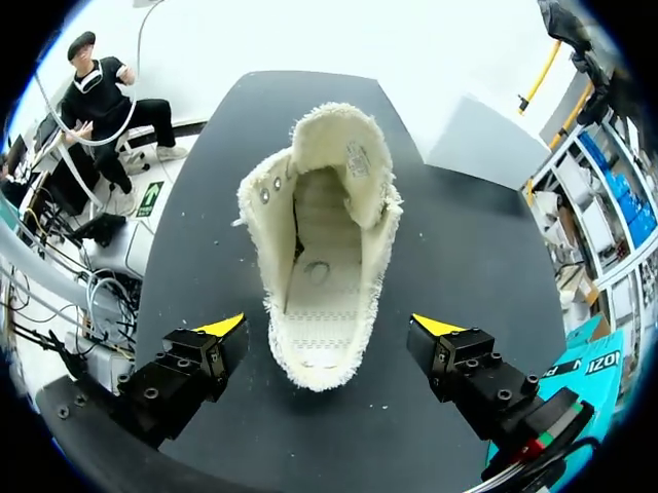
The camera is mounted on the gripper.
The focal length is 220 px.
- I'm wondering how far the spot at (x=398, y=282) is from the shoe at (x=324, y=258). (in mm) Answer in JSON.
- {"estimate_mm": 80}
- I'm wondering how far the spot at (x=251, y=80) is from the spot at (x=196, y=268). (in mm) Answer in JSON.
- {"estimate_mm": 487}
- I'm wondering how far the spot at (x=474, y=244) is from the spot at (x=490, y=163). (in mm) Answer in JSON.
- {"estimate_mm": 181}
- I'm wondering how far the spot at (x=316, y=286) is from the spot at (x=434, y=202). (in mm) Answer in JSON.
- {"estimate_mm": 203}
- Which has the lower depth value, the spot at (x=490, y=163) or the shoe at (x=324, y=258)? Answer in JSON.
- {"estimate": "shoe at (x=324, y=258)"}
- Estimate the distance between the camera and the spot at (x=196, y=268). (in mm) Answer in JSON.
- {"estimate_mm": 186}
